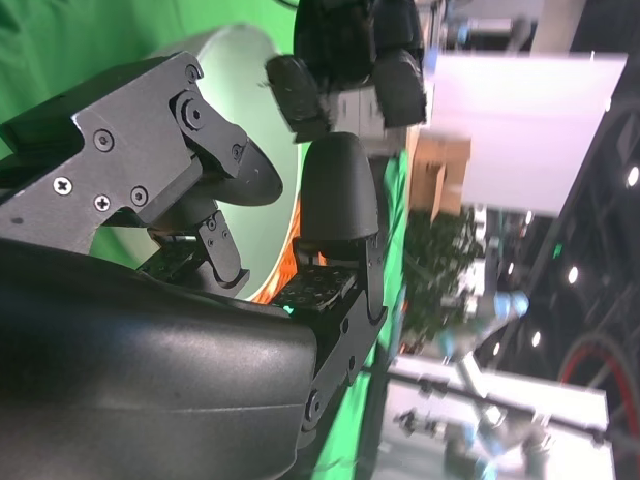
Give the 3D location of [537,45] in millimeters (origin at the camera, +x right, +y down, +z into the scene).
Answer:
(2380, -2139, 4348)

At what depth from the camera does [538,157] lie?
239.4 centimetres

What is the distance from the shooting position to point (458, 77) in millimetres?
2215

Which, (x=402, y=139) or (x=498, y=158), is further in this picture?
(x=498, y=158)

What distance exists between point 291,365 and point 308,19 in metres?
0.25

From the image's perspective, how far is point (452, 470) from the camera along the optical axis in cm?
132.0

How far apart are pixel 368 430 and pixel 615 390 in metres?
4.04

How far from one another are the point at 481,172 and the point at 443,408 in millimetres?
1457

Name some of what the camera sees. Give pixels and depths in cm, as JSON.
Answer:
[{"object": "bowl", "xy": [239, 85], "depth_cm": 32.4}]

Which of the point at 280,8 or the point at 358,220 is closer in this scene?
the point at 358,220

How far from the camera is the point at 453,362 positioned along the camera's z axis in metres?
1.59

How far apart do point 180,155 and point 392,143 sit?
7.201 feet

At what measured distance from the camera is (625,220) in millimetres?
3995

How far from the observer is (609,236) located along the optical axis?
4226 millimetres

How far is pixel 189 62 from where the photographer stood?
0.08 meters

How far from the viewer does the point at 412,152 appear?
226.9cm

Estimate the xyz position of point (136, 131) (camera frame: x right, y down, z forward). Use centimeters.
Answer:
(-3.0, -1.8, 6.6)

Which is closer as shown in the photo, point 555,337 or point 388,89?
point 388,89
